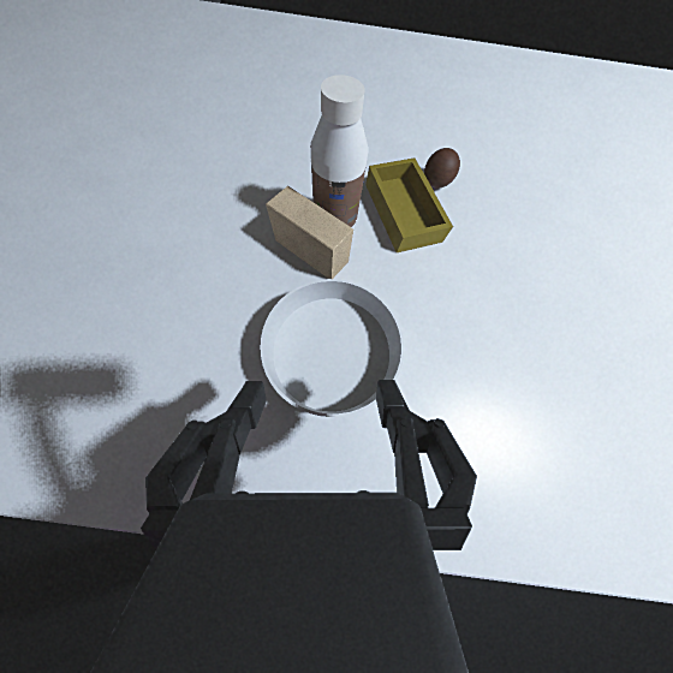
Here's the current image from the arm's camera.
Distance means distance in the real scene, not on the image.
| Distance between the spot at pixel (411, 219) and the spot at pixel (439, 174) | 6.0 cm |
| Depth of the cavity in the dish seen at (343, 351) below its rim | 2.9 cm |
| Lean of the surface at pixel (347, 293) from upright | 5° |
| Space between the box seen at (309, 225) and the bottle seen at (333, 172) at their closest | 0.7 cm |
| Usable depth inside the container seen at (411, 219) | 1.8 cm |
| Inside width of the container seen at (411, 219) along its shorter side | 4.6 cm |
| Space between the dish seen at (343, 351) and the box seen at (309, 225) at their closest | 1.9 cm |
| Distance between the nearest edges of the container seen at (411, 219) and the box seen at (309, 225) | 5.6 cm |
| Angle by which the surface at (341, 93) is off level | 0° |
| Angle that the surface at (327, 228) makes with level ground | 0° |
